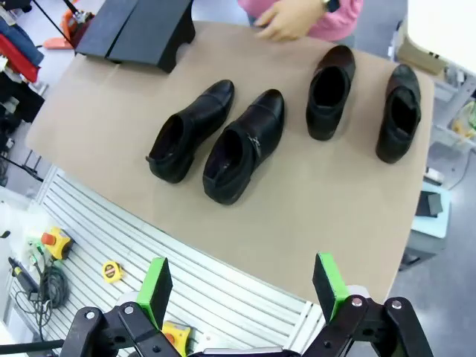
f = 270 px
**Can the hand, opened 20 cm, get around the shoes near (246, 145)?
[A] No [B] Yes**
B

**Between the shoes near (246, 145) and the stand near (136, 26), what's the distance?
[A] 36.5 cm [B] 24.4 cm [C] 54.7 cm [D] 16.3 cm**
C

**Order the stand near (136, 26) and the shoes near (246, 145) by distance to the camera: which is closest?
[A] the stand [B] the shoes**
B

